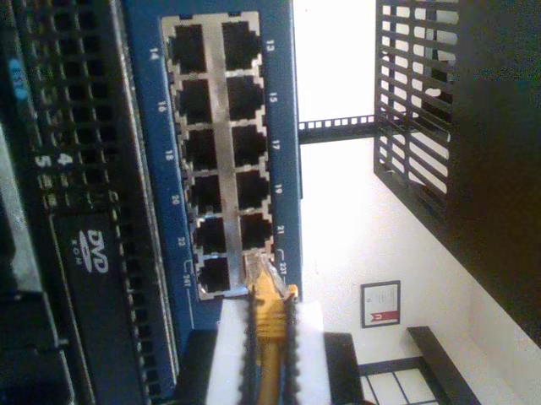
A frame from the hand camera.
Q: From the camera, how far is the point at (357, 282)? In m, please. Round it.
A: 3.10 m
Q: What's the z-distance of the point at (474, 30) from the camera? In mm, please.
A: 339 mm
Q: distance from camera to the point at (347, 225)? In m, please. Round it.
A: 3.03 m
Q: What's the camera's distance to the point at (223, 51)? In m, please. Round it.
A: 0.14 m
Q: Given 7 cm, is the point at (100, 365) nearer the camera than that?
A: no
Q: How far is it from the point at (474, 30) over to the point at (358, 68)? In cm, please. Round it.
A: 247 cm
